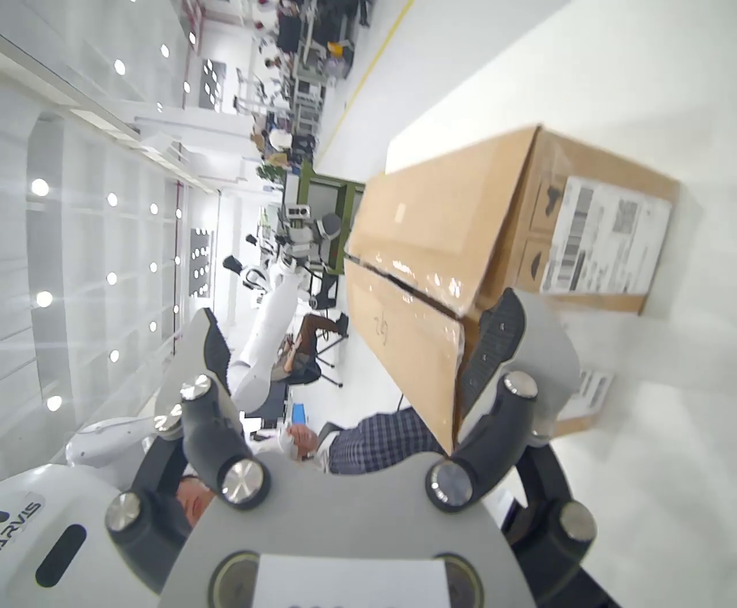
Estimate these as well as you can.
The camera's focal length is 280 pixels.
- How far does the point at 219,468 sit from the label located at 611,243? (in cm) Use a full sentence.
- Taking depth into account, the label located at 611,243 and the point at 219,468 are 25.4cm apart.
- Q: distance between the point at 458,532 and the point at 303,330? (in cm) Use a full sentence.
- The point at 303,330 lies at a distance from the point at 458,532 of about 296.6cm.
- What is the true 3D distance from the point at 479,409 to the point at 59,272? (in cm) Use a full sentence.
- The distance of the point at 479,409 from the point at 59,272 is about 554.5cm.
- Straight-line distance, the point at 333,66 to the point at 411,174? (in cm) Use a full sentence.
- The segment joining the point at 333,66 and the point at 411,174 has a length of 485.3cm.
- Which lies at the greater depth: the point at 458,532 or the label located at 611,243? Use a full sentence.
- Of the point at 458,532 and the label located at 611,243, the more remote from the camera is the label located at 611,243.
- The point at 411,174 closer than 10cm to the lens?
- no
- Of the point at 303,330 and the point at 219,468, which one is farther from the camera? Use a full sentence.
- Depth comparison of the point at 219,468 and the point at 303,330: the farther is the point at 303,330.
- Estimate depth: the point at 333,66. (in cm) Tell me briefly.
- The camera depth at the point at 333,66 is 391.0cm.
